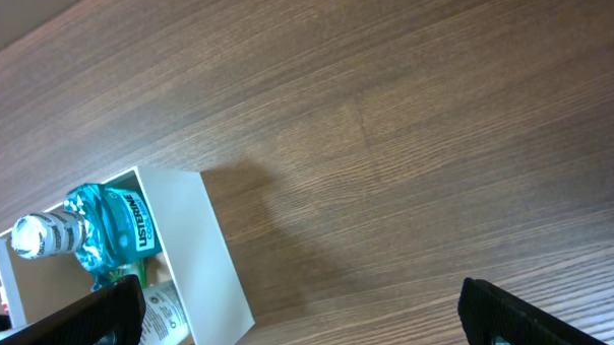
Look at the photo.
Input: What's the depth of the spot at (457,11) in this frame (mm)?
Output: about 332 millimeters
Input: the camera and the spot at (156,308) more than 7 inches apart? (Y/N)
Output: Y
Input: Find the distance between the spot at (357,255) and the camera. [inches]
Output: about 13.5 inches
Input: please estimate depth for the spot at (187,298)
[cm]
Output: about 28.0 centimeters
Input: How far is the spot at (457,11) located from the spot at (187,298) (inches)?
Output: about 14.8 inches
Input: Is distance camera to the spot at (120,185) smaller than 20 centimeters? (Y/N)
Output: N
